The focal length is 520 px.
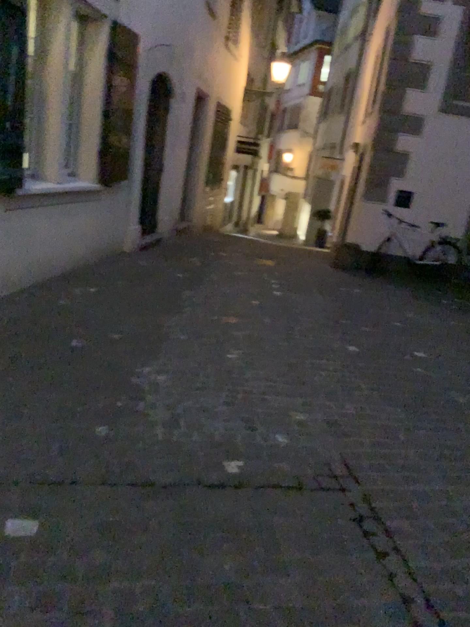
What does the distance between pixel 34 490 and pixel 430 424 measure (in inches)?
90.6

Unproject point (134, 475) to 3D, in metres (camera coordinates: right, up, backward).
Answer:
(-0.43, -0.73, -2.27)

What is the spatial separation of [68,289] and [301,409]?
8.72ft

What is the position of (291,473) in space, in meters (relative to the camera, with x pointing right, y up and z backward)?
(0.27, -0.80, -2.51)

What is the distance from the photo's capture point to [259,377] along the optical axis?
11.9 ft

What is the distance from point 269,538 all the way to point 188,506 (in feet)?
1.13

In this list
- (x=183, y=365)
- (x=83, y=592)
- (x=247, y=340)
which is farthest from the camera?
(x=247, y=340)

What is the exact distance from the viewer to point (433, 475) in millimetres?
2637

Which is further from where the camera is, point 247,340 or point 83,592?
point 247,340

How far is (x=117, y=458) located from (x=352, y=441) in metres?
1.31

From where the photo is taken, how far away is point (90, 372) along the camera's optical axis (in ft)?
10.6

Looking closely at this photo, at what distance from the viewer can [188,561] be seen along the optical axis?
6.01ft

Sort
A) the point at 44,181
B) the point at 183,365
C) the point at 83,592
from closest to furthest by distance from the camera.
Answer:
the point at 83,592, the point at 183,365, the point at 44,181

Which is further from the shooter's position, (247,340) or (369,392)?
(247,340)

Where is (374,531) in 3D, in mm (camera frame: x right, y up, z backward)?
(582, -932, -2172)

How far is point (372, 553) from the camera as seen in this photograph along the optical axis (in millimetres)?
2043

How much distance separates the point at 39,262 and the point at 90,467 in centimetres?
303

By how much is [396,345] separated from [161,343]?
6.99ft

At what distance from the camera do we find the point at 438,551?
2.10 meters

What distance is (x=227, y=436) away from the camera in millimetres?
2748

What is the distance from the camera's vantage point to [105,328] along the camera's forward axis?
13.3ft

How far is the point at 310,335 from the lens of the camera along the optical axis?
471cm

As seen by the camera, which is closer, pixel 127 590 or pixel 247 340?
pixel 127 590
